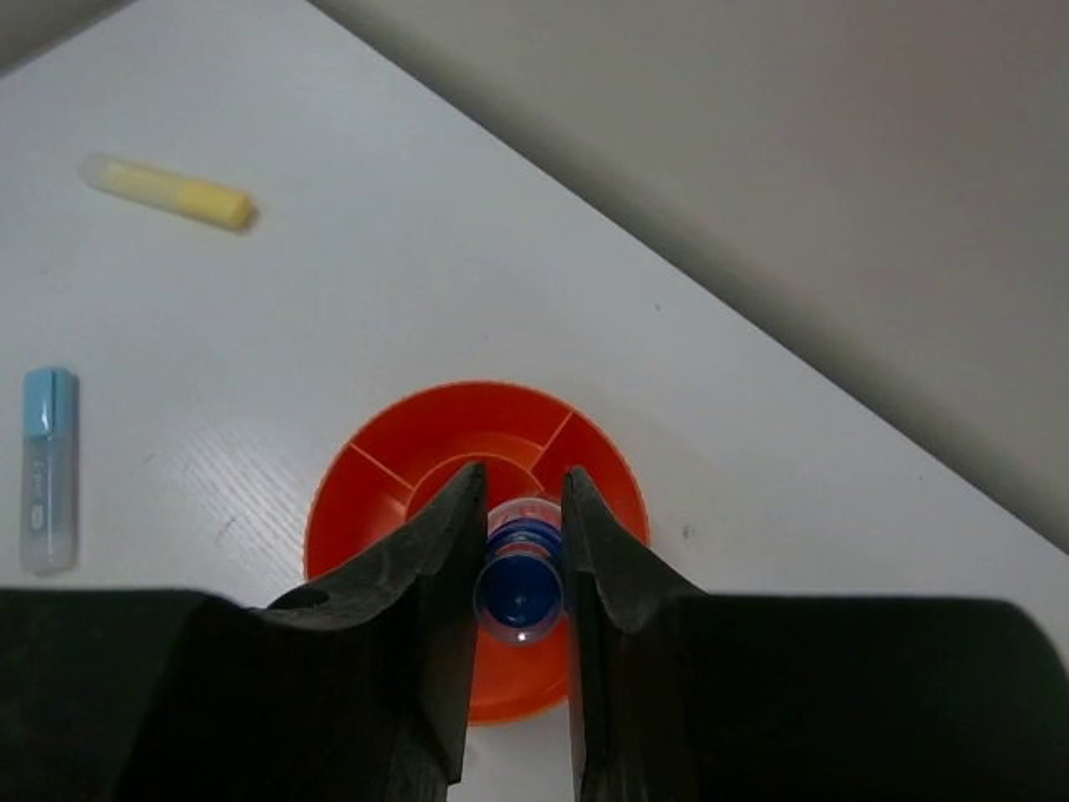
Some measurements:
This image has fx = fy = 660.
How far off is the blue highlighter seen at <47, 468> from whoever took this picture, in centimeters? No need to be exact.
36 centimeters.
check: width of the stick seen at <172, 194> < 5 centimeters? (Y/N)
Y.
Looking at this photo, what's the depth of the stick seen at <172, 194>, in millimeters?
430 millimeters.
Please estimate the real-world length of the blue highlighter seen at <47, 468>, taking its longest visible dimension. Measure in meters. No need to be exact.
0.12 meters.
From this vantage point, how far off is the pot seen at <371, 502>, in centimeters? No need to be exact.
30 centimeters.
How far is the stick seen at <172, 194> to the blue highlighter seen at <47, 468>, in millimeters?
190 millimeters.
